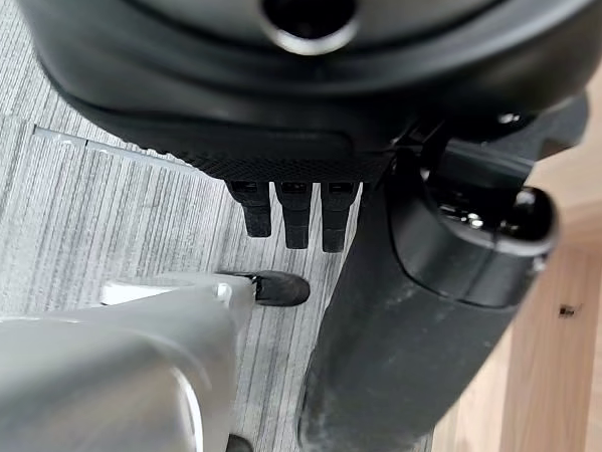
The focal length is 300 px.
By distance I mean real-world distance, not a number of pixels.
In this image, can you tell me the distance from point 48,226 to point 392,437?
625mm

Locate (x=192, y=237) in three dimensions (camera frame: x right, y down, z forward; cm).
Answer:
(-19.3, 2.1, 55.8)

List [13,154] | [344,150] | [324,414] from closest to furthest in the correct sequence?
[344,150], [324,414], [13,154]

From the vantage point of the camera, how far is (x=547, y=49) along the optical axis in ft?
0.14

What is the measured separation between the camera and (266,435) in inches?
21.33

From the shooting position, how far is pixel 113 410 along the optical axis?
3.35 inches

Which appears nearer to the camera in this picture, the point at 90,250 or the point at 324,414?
the point at 324,414

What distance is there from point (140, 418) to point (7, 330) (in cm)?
4.7

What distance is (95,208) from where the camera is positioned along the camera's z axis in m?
0.54

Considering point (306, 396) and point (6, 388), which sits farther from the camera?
point (306, 396)

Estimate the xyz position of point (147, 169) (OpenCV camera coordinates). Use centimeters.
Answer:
(-26.9, -9.9, 55.8)

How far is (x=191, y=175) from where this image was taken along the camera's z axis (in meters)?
0.57

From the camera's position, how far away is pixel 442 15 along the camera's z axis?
1.65 inches

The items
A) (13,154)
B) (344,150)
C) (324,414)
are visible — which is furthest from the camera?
(13,154)

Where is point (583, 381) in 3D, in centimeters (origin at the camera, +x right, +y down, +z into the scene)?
(59.3, 32.6, 58.2)

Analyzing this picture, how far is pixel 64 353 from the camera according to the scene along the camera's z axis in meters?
0.09

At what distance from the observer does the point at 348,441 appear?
8.5 cm

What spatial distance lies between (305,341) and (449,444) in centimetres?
33.9

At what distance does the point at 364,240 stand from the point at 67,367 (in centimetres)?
8.6

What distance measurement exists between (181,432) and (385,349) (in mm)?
82

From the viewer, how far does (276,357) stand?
558 mm

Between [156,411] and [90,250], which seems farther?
[90,250]

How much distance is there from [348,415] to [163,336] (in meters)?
0.08
